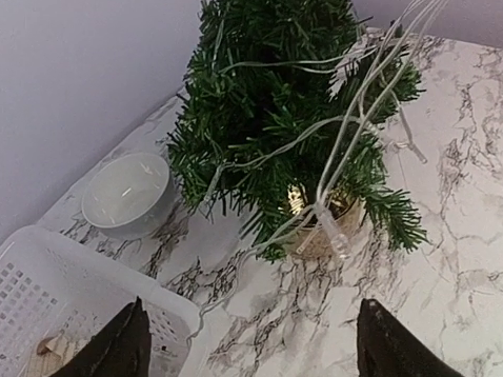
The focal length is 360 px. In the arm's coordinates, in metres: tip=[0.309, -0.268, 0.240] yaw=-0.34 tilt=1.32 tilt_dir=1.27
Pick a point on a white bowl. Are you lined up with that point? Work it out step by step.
White bowl: at (128, 195)
Going straight down, the gripper lands: below the picture
Offset right in the picture: about -0.200 m
Offset up in the picture: about 0.256 m
Picture right, in the arm's axes = (cos(yaw), sin(yaw)) = (cos(-0.34), sin(-0.34)) = (0.943, -0.333)
Picture up, in the arm's axes = (-sin(yaw), cos(yaw)) = (0.333, 0.943)
Move = offset right * picture right + offset up * picture up = -0.200 * (0.943, -0.333) + 0.256 * (0.333, 0.943) = (-0.103, 0.308) m
New position = tip + move = (0.309, -0.268) + (-0.103, 0.308) = (0.206, 0.040) m
Distance to move = sqrt((-0.103)^2 + 0.308^2) = 0.325 m
Lined up (within 0.02 m)? 0.325 >= 0.02, so no
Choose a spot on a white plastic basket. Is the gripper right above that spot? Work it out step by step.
White plastic basket: at (44, 284)
Going straight down, the gripper lands: below the picture
Offset right in the picture: about -0.275 m
Offset up in the picture: about 0.116 m
Picture right, in the arm's axes = (cos(yaw), sin(yaw)) = (cos(-0.34), sin(-0.34)) = (0.943, -0.333)
Picture up, in the arm's axes = (-sin(yaw), cos(yaw)) = (0.333, 0.943)
Move = offset right * picture right + offset up * picture up = -0.275 * (0.943, -0.333) + 0.116 * (0.333, 0.943) = (-0.221, 0.201) m
New position = tip + move = (0.309, -0.268) + (-0.221, 0.201) = (0.088, -0.067) m
Distance to move = sqrt((-0.221)^2 + 0.201^2) = 0.299 m
Lined up (within 0.02 m)? 0.299 >= 0.02, so no
